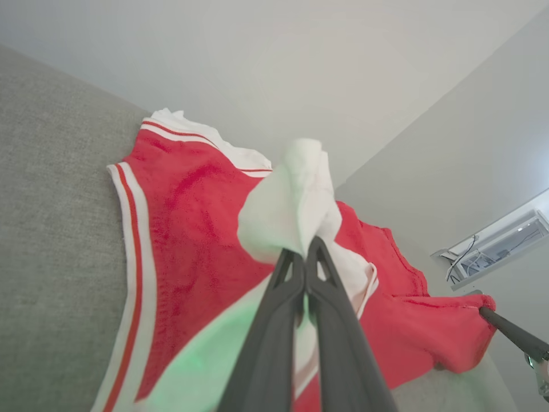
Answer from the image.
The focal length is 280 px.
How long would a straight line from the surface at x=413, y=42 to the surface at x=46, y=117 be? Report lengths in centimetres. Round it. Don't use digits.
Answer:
fifty-one centimetres
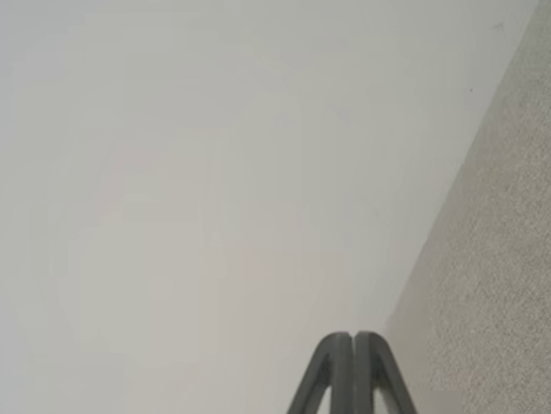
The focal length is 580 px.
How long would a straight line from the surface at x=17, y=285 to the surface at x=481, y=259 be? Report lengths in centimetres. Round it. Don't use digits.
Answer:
forty-five centimetres
